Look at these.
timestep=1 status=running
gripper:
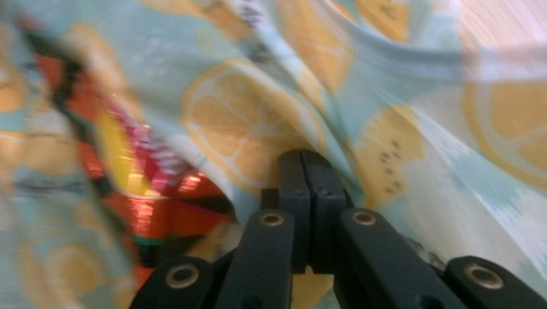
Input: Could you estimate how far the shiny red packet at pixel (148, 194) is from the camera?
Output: 10.4cm
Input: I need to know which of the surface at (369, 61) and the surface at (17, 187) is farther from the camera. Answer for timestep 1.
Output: the surface at (369, 61)
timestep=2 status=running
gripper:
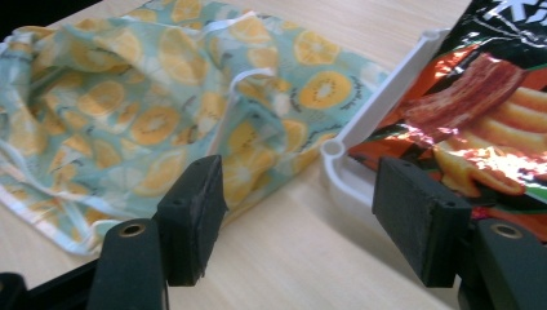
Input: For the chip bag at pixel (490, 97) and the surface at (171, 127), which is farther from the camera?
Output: the surface at (171, 127)
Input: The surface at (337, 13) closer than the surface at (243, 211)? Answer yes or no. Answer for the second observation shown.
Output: no
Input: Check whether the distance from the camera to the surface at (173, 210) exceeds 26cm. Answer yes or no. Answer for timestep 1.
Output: no
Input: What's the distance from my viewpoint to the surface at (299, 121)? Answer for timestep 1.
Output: 11.7cm
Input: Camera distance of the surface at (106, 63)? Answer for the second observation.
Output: 29.1cm
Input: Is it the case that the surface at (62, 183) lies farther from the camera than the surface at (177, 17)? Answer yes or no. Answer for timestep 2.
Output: no
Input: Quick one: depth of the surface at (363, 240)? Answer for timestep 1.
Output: 6.3cm
